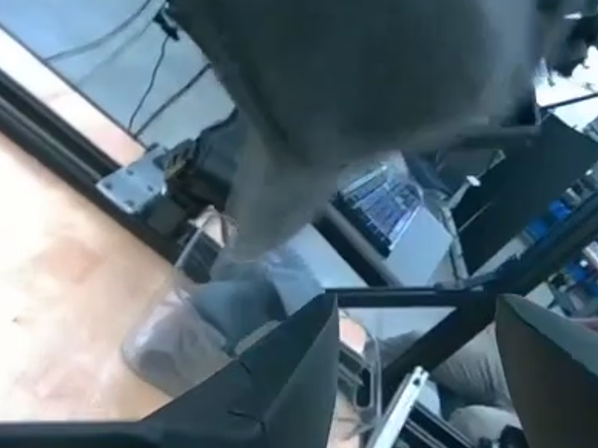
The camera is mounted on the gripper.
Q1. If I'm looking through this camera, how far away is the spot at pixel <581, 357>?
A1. 6.8 cm

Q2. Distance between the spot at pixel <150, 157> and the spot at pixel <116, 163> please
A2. 5.1 cm

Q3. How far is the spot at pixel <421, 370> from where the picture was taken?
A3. 63.7 cm

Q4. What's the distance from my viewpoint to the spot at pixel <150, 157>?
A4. 69.6 cm

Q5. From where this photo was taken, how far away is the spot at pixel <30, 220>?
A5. 53.3 cm

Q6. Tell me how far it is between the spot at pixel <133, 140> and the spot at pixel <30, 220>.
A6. 25.0 cm

